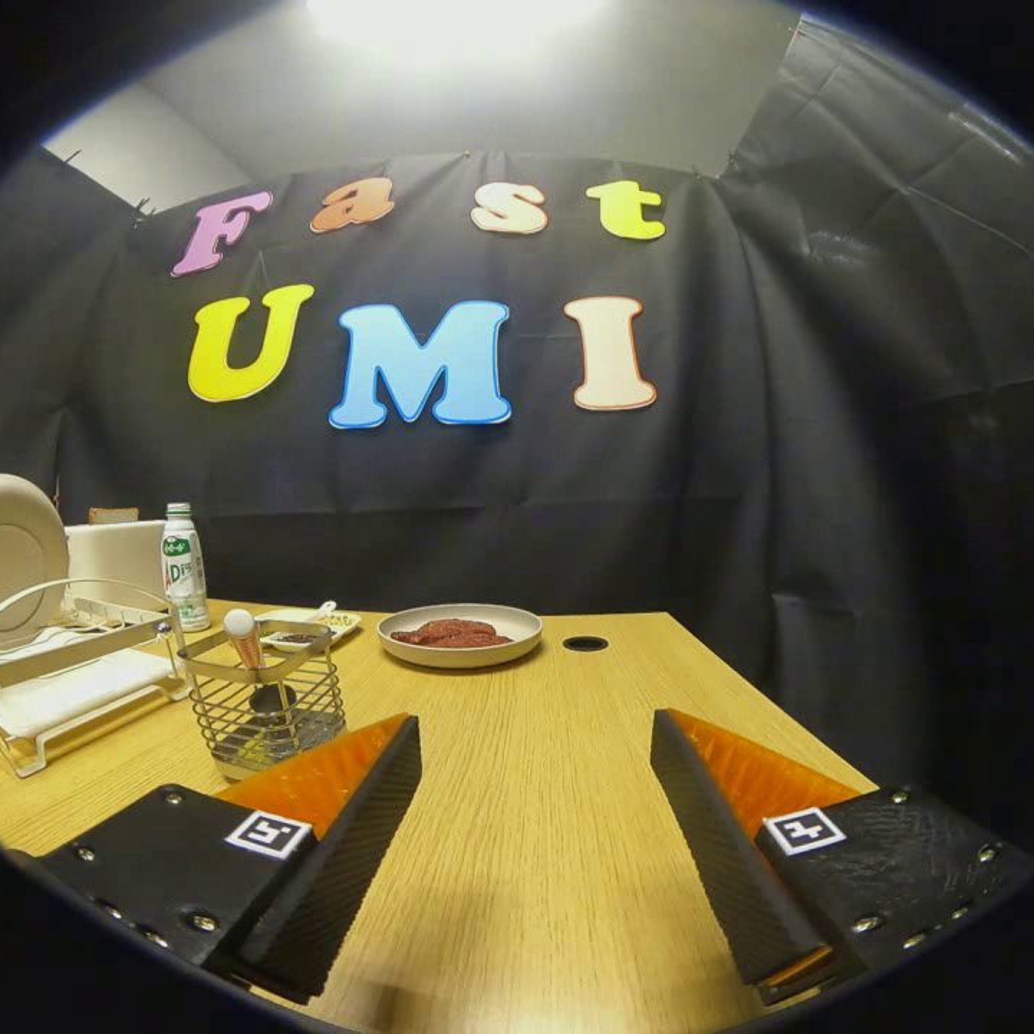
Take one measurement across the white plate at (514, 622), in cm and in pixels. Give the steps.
True size: about 19.6 cm
Opposite edges: (381, 636), (540, 636)
Size in pixels = 540 - 381 = 159 px
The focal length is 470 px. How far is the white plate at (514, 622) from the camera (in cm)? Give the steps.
Distance from the camera = focal length * true size / size in pixels = 470 * 19.6 / 159 = 57.9 cm
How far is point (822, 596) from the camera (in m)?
0.729
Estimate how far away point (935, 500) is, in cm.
49.3
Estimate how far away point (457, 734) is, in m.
0.313
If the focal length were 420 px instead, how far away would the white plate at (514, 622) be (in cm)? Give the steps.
Distance from the camera = focal length * true size / size in pixels = 420 * 19.6 / 159 = 51.8 cm
